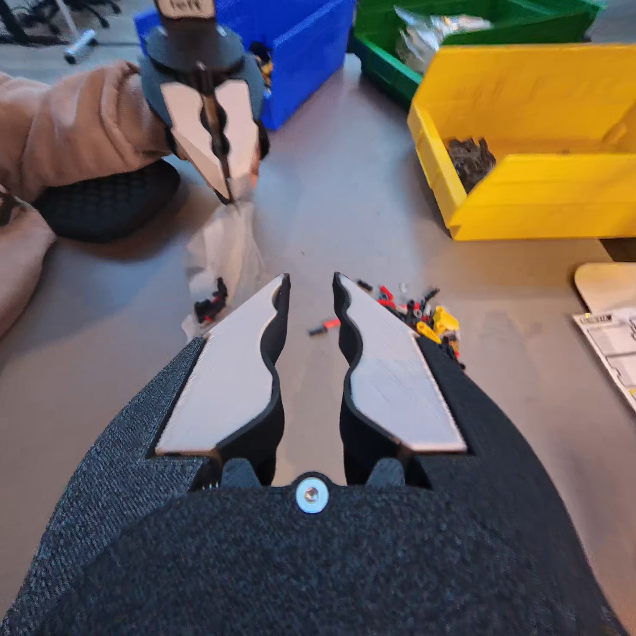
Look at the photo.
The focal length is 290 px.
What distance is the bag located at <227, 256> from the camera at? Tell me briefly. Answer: From the viewpoint of this photo, the bag located at <227, 256> is 7.5 in away.
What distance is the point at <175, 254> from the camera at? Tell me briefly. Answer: From the viewpoint of this photo, the point at <175, 254> is 11.7 in away.
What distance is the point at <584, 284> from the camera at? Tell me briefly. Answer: From the viewpoint of this photo, the point at <584, 284> is 10.9 in away.
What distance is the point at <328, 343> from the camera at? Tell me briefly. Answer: From the viewpoint of this photo, the point at <328, 343> is 9.8 in away.
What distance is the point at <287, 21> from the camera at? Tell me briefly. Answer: From the viewpoint of this photo, the point at <287, 21> is 20.0 in away.
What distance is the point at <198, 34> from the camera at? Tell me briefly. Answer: From the viewpoint of this photo, the point at <198, 34> is 8.7 in away.
